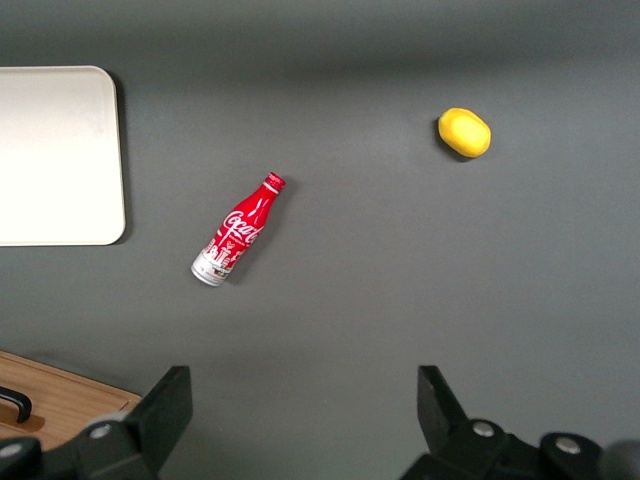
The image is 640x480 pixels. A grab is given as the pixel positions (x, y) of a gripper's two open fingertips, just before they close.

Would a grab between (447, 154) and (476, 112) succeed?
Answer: Yes

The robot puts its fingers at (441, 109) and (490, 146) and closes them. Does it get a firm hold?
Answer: Yes

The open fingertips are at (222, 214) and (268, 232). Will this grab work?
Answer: Yes

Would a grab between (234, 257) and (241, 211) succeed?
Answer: No

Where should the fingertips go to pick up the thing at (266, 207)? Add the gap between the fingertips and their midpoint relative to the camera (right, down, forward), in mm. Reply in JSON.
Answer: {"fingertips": [[222, 214], [261, 244]], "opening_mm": 72, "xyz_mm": [-123, -17, 574]}

